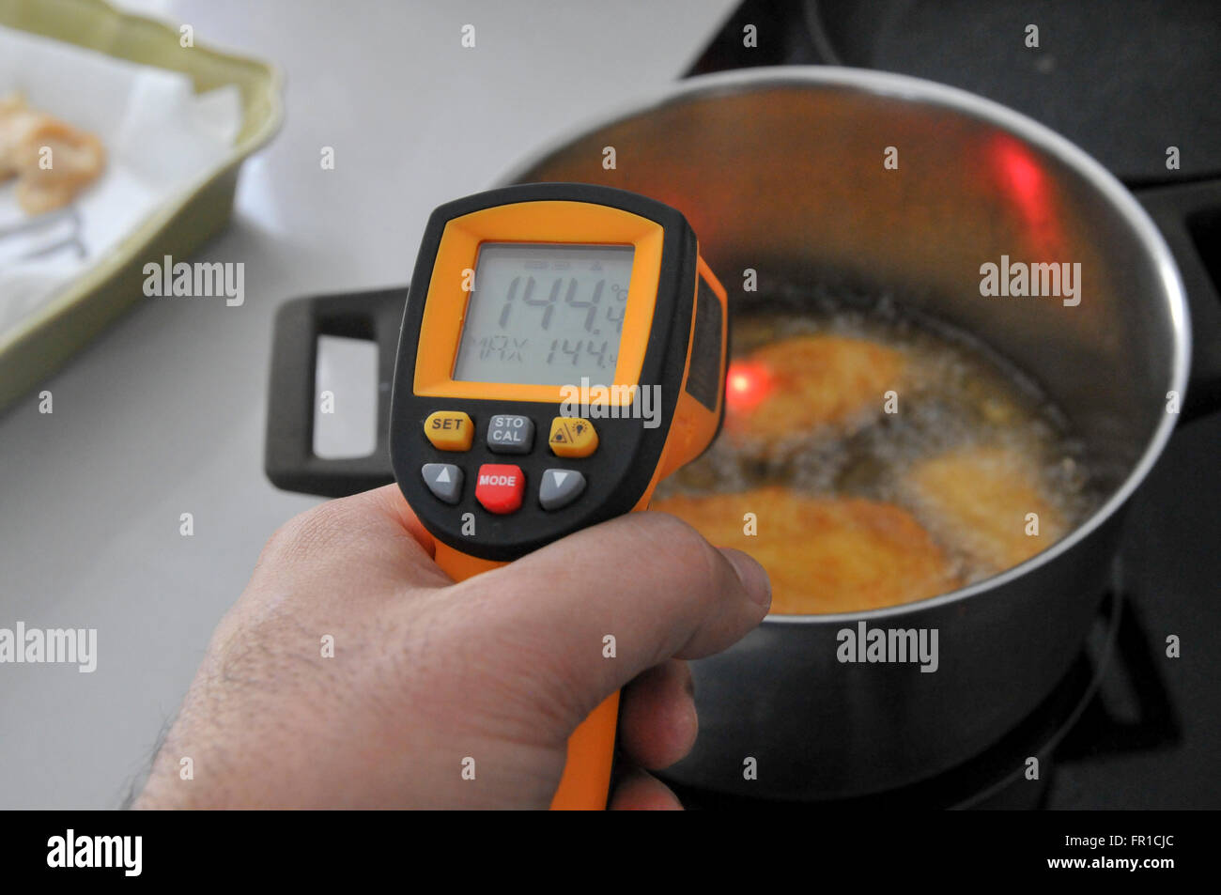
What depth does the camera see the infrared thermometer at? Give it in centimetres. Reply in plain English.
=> Roughly 30.9 centimetres from the viewpoint.
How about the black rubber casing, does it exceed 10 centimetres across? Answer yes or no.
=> No.
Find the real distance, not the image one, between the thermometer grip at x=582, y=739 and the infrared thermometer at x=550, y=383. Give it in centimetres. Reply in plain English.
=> The distance is about 7.2 centimetres.
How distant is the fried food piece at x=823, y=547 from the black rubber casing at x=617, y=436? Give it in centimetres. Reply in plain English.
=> They're about 13.5 centimetres apart.
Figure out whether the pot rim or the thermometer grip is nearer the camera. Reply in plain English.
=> The thermometer grip, by the look of it.
